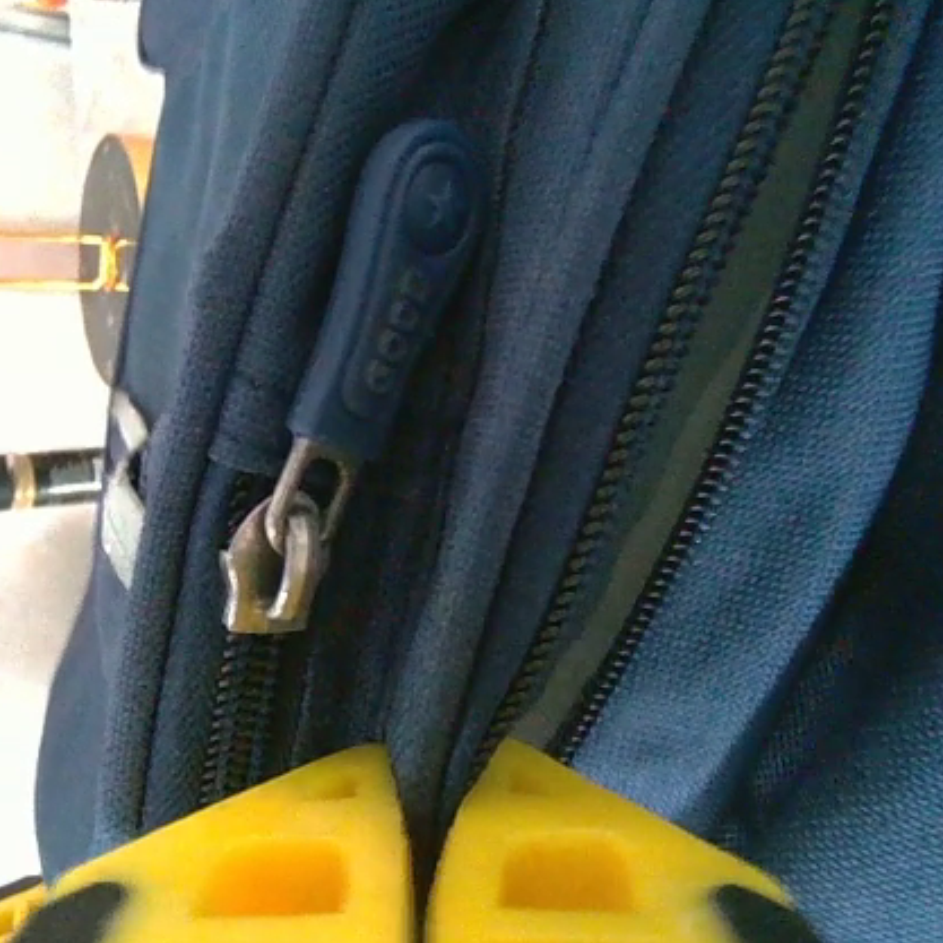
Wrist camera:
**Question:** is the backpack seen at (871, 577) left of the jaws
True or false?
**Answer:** false

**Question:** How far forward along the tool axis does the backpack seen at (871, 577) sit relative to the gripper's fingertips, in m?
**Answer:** Approx. 0.019 m.

